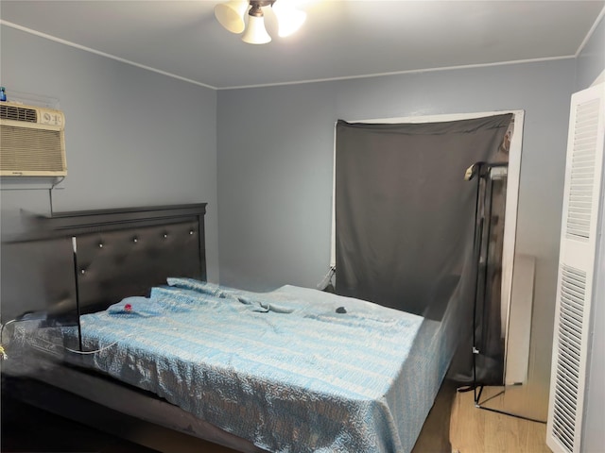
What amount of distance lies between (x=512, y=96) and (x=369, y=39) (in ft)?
3.29

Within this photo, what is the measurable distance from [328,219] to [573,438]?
5.92 ft

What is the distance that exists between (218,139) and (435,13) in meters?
1.98

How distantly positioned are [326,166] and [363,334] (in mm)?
1290

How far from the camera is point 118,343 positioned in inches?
72.2

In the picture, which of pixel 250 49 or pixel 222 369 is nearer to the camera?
pixel 222 369

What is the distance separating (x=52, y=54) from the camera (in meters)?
2.02

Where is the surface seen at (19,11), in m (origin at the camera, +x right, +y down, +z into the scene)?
(-1.22, -0.93, 1.69)

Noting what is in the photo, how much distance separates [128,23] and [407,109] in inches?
66.3

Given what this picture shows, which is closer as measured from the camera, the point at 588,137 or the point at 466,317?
the point at 588,137

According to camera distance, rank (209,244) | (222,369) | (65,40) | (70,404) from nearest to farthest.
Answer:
(70,404) → (222,369) → (65,40) → (209,244)

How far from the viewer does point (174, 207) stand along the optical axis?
274 cm

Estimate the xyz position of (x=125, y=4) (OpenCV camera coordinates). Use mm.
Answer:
(-721, -905, 1601)

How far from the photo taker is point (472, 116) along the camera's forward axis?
2.42 meters

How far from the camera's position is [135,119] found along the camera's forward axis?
2.50m

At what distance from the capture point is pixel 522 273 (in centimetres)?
239

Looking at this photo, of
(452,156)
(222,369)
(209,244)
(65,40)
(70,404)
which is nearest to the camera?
(70,404)

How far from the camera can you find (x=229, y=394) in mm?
1583

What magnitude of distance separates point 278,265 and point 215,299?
2.21 feet

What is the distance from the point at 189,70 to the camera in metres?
2.59

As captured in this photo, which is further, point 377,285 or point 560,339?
point 377,285

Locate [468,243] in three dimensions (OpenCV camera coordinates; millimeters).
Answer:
(1043, 104, 2475)

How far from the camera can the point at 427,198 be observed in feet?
8.39
